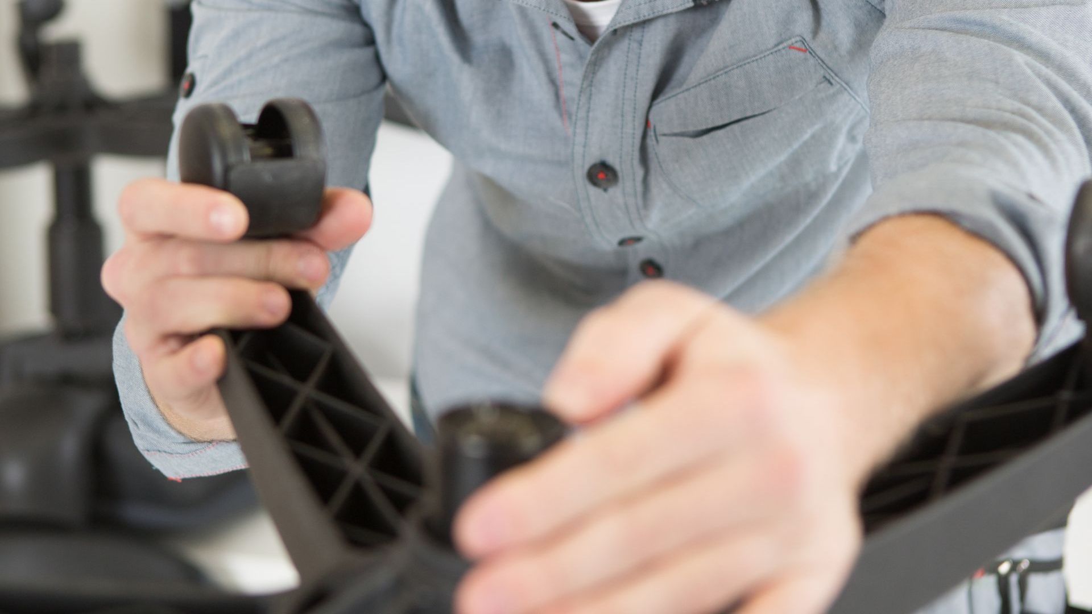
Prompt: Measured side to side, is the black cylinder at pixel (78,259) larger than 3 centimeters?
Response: Yes.

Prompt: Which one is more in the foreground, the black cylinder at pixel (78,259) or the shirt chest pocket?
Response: shirt chest pocket

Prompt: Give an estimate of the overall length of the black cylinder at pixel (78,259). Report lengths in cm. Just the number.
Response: 18.8

